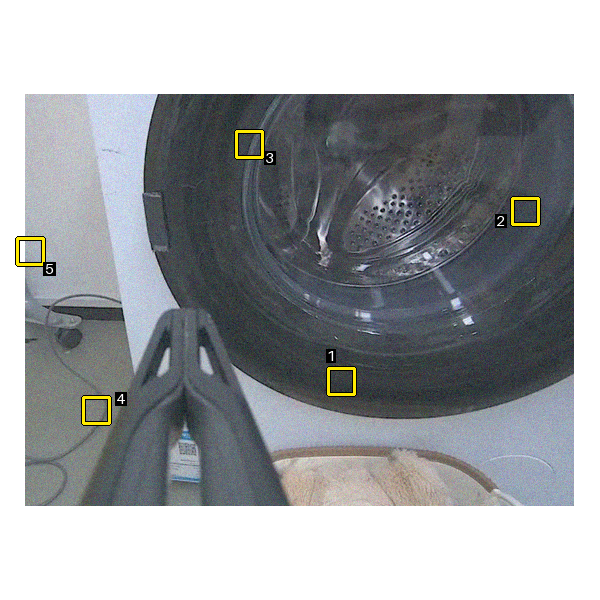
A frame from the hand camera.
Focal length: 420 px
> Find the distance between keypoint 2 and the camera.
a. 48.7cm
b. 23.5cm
a
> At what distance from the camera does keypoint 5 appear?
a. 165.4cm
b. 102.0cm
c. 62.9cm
b
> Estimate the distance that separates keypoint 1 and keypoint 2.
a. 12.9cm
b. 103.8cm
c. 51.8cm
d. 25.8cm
d
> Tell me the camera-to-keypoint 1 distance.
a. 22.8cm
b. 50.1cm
b
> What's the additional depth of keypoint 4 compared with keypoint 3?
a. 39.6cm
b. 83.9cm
a
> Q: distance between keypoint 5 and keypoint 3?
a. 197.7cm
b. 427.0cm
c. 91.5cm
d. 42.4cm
c
